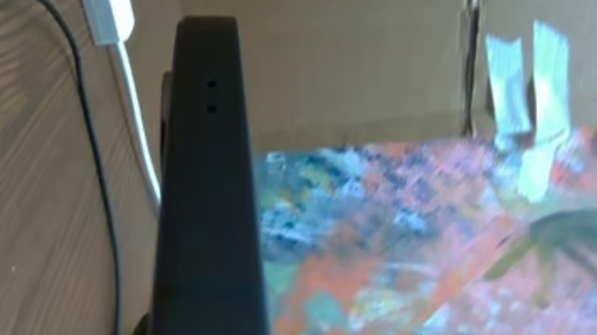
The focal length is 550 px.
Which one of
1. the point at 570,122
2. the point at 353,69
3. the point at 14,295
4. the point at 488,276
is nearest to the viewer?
the point at 14,295

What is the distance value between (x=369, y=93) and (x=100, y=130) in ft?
1.881

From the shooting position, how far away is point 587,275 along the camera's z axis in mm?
1181

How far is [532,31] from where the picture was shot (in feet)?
2.931

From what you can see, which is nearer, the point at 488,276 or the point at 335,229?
the point at 335,229

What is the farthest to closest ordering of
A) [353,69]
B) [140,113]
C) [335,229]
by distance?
[335,229] > [353,69] > [140,113]

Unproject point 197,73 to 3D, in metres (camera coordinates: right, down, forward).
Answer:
(-0.020, -0.018, 0.104)

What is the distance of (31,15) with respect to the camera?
0.331m

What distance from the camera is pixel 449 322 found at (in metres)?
1.237

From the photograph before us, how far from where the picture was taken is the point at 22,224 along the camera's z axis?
30.4cm

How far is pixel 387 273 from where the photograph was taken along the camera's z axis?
1.156 meters

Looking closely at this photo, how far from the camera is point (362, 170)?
1023 millimetres

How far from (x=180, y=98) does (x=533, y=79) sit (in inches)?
36.80

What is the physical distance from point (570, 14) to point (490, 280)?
54.3 centimetres

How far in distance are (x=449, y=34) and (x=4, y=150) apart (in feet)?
2.441

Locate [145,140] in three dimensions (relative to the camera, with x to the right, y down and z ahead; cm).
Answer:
(-15.2, -2.7, 52.6)

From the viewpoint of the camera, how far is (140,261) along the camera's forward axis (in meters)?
0.513

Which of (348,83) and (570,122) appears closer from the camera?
(348,83)

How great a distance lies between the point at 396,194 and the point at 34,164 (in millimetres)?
809

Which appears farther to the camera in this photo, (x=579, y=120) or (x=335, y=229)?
(x=335, y=229)

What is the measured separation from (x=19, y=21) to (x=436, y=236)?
0.934m

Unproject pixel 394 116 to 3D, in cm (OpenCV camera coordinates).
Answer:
(15.6, -8.6, 95.7)

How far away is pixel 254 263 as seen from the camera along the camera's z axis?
77mm
